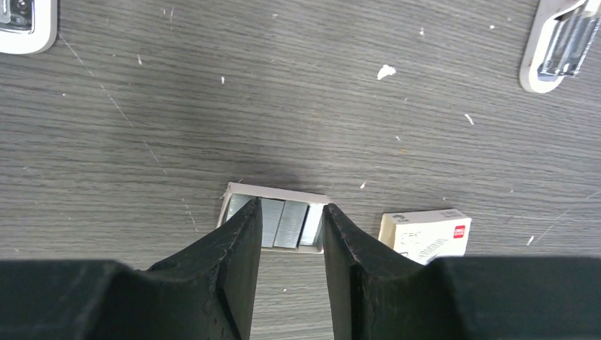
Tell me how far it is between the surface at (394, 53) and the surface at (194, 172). About 0.117 m apart.
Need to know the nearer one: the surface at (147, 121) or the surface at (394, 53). The closer one is the surface at (147, 121).
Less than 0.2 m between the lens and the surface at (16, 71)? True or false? True
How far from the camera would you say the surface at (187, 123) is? That's 0.142 m.
